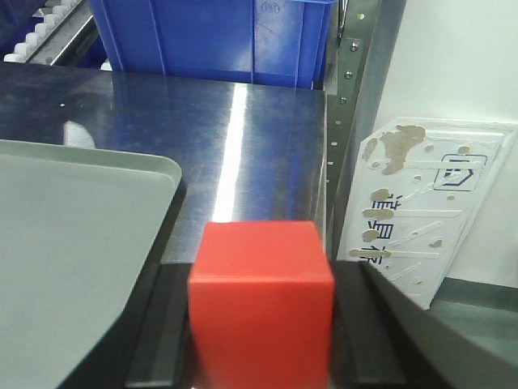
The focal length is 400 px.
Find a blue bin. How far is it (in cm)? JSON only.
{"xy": [269, 42], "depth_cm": 54.9}
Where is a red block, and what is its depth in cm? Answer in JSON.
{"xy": [261, 283], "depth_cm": 8.5}
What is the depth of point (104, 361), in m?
0.074
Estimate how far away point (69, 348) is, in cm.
27.8
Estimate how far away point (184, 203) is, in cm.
39.1
